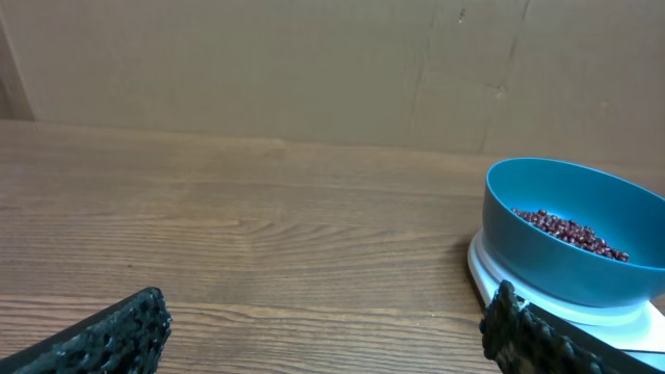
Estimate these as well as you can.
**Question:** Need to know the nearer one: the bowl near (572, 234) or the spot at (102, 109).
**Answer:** the bowl near (572, 234)

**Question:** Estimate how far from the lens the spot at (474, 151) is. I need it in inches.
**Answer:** 25.3 in

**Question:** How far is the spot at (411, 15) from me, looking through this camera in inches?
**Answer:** 20.7 in

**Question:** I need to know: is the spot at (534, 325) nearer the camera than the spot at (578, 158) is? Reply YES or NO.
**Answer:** YES

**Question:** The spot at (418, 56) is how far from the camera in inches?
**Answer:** 21.9 in

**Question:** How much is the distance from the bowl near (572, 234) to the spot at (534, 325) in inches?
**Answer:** 12.0 in

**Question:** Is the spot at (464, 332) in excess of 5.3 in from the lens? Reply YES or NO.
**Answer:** YES

